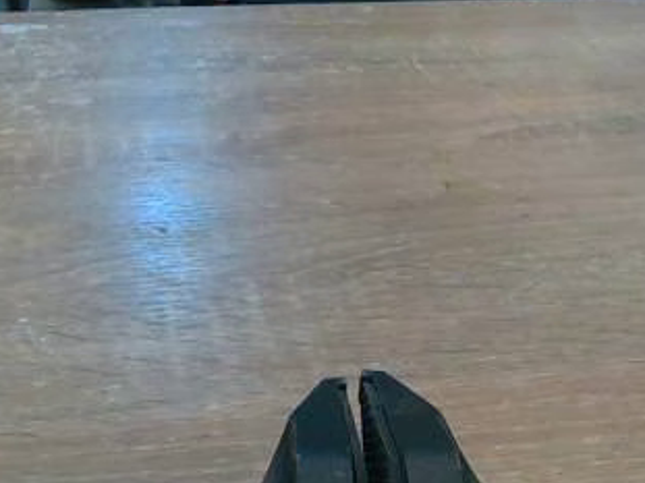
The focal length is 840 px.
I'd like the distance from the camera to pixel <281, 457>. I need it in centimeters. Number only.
8.7

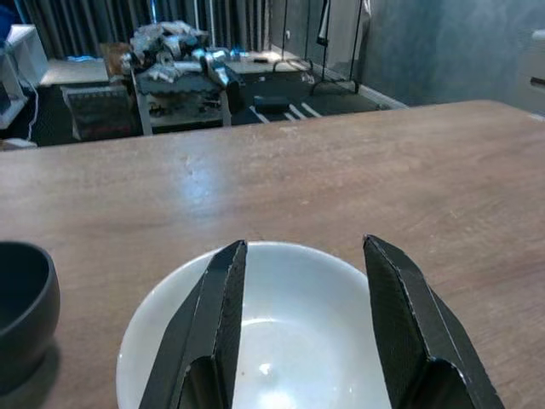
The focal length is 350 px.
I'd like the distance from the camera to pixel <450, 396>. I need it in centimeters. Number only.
6.2

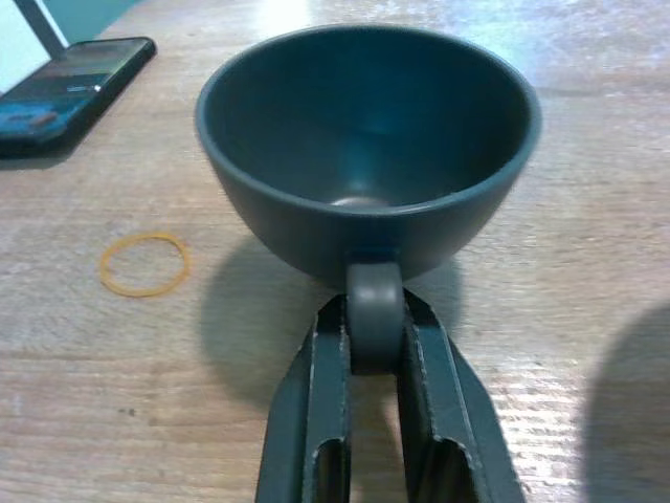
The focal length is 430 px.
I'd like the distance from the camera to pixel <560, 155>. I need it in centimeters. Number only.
19.7

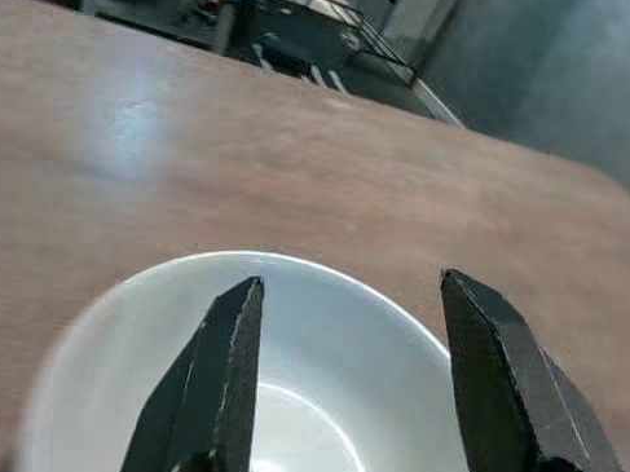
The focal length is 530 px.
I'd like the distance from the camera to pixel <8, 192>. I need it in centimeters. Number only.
25.9

